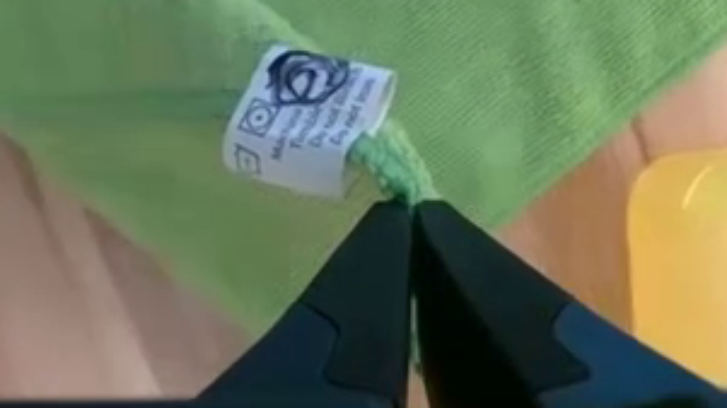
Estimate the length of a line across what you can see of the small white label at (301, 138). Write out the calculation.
Actual size ≈ 2.3 cm
Edges: (288, 187), (323, 56)
Size in pixels = √((323 - 288)² + (187 - 56)²) = 136 px
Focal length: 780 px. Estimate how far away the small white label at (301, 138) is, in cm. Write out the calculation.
Distance from the camera = focal length × actual size / size in pixels = 780 × 2.3 / 136 = 13.2 cm
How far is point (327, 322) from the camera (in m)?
0.069
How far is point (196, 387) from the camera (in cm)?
23.8
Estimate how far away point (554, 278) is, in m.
0.253
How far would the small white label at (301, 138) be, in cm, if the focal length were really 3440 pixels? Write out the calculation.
Distance from the camera = focal length × actual size / size in pixels = 3440 × 2.3 / 136 = 58.2 cm
